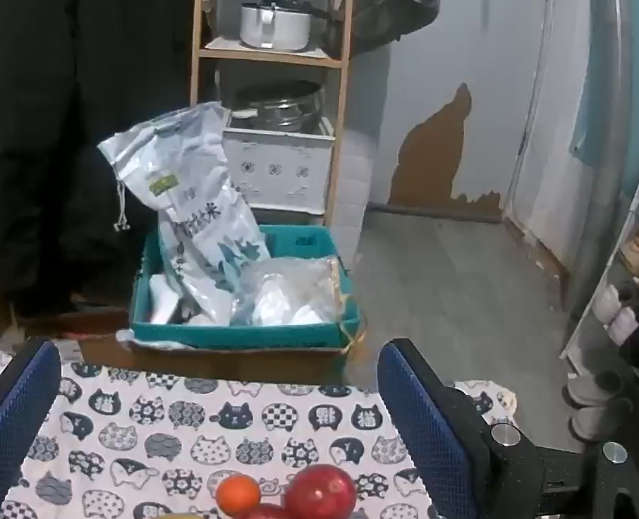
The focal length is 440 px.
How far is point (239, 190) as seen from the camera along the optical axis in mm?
848

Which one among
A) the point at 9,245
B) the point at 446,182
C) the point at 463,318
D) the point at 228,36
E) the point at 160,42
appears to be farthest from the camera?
the point at 446,182

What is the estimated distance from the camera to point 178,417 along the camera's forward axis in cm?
45.2

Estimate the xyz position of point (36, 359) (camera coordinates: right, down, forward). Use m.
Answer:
(-0.067, 0.026, 0.087)

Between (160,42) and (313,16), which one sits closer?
(160,42)

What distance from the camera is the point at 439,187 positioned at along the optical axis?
182.4 centimetres

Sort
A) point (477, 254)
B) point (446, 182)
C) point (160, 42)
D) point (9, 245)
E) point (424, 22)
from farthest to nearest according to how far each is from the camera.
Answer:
1. point (446, 182)
2. point (477, 254)
3. point (424, 22)
4. point (160, 42)
5. point (9, 245)

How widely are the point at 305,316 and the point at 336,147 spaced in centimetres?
34.4

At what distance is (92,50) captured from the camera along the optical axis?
554 millimetres

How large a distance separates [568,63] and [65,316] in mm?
1922

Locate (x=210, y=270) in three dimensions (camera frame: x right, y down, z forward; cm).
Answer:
(-17.7, 1.8, 69.3)

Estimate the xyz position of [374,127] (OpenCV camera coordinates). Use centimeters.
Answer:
(16.1, -35.9, 116.4)

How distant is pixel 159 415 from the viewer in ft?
1.468

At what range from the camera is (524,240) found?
5.827 ft

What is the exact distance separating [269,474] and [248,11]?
31.50 inches

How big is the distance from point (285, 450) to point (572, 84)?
1.710 meters

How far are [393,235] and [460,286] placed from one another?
35.7 cm

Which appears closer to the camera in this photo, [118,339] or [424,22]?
[118,339]

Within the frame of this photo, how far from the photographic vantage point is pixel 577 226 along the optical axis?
1.529 meters

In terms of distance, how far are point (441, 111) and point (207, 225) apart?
1.279m

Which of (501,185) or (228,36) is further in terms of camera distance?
(501,185)

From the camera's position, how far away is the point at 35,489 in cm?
32.0

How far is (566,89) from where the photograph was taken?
147.7cm
